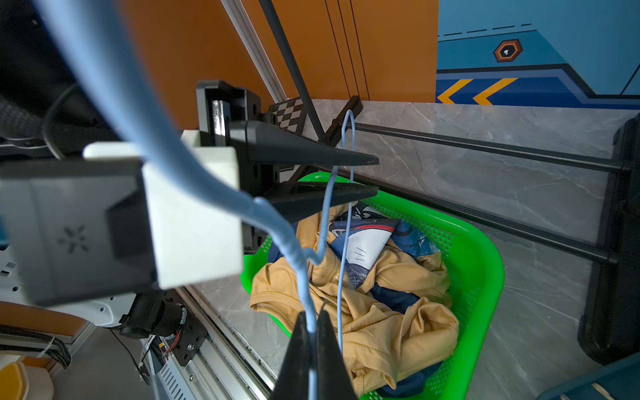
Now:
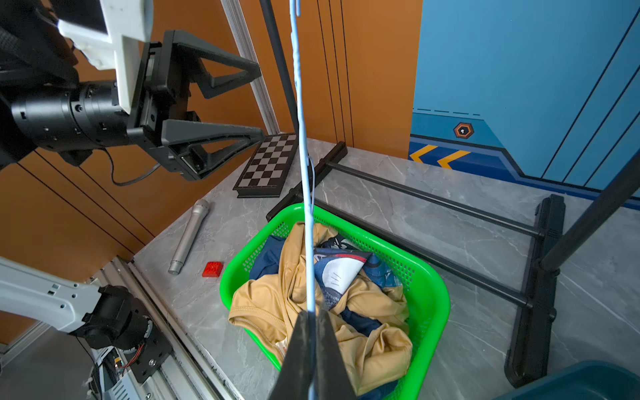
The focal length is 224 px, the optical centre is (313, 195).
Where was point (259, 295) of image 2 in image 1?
[277, 279]
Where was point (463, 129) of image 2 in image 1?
[507, 49]
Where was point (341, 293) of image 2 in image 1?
[368, 268]
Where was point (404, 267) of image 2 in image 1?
[440, 230]
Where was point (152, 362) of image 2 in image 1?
[190, 346]
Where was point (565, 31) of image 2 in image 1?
out of view
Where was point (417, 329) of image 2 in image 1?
[462, 299]
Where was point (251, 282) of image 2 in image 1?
[268, 266]
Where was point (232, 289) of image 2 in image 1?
[251, 275]
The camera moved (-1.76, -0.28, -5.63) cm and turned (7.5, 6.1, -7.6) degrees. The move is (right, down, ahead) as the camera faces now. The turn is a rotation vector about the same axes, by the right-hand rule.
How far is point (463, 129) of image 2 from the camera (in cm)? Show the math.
Same point in image 1: (507, 49)
Lens distortion: small, but non-square pixels can throw off triangulation
Estimated depth ~ 59.5 cm
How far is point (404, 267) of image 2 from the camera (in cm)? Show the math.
Same point in image 1: (440, 230)
Lens distortion: small
Corrected for the turn = (440, 230) rotated by (-7.5, -6.1, 7.6) degrees = (406, 273)
Shift in y = 273 - 267 = 6 px, too small to triangulate
Estimated depth ~ 41.0 cm
